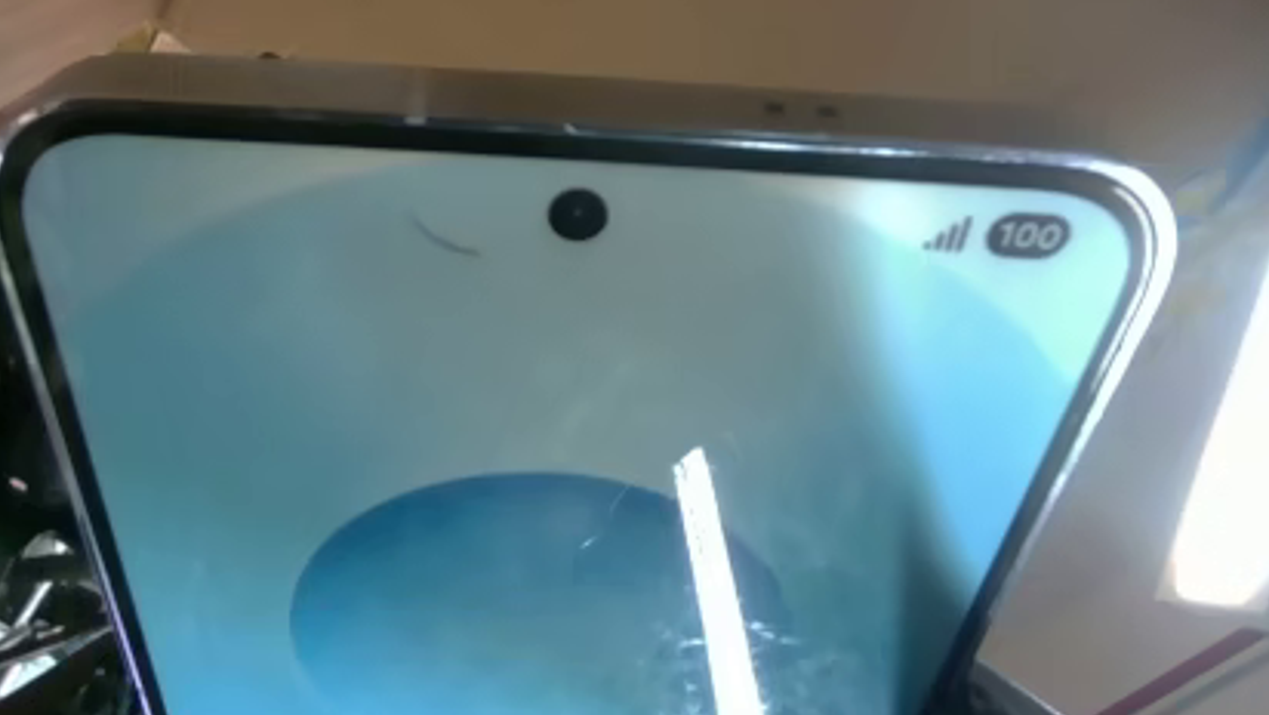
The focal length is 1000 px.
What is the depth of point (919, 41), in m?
0.790
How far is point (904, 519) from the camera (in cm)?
7.2
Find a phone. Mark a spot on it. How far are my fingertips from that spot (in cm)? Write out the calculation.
Where the fingertips would meet: pixel (528, 683), depth ≈ 9.5 cm
Phone: pixel (574, 383), depth ≈ 6.6 cm
Ahead = object depth - fingertip depth = 6.6 - 9.5 = -2.9 cm
Right of the fingertips ≈ 0.3 cm
Down from the fingertips ≈ -3.0 cm
Distance = sqrt(ahead^2 + right^2 + down^2) = sqrt((-2.9)^2 + 0.3^2 + (-3.0)^2) = 4.2 cm
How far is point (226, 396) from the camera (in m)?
0.067
